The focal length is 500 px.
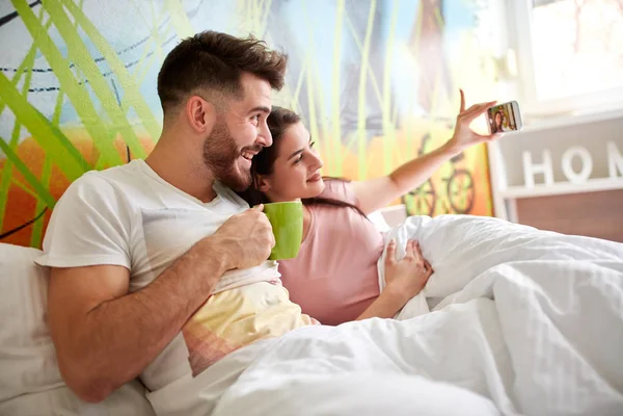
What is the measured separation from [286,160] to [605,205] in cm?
161

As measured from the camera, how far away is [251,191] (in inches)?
52.2

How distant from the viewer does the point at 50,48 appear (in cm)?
111

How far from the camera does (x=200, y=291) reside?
843 mm

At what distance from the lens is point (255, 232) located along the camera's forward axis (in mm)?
942

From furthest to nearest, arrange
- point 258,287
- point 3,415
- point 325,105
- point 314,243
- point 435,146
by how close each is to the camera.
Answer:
point 435,146
point 325,105
point 314,243
point 258,287
point 3,415

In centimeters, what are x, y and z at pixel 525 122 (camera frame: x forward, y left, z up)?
(250, -107, 43)

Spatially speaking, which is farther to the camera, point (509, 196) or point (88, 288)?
point (509, 196)

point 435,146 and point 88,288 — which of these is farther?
point 435,146

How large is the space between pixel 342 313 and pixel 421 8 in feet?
5.00

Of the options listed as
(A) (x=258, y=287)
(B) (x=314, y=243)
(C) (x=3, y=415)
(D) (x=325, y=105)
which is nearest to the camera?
(C) (x=3, y=415)

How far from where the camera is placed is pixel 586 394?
0.62 metres

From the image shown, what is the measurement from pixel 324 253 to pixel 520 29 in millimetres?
1852

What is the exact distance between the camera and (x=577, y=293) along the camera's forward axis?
718mm

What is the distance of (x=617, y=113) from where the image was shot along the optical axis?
2.07 m

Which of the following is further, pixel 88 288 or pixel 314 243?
pixel 314 243

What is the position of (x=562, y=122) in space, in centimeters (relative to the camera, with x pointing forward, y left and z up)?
(219, -110, 38)

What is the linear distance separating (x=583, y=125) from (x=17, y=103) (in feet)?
7.43

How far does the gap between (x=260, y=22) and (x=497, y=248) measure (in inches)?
40.8

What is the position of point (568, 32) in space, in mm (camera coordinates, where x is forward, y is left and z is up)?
(2357, -1211, 824)

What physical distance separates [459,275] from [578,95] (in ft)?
5.75

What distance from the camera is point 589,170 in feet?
7.14

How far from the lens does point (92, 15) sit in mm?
1194
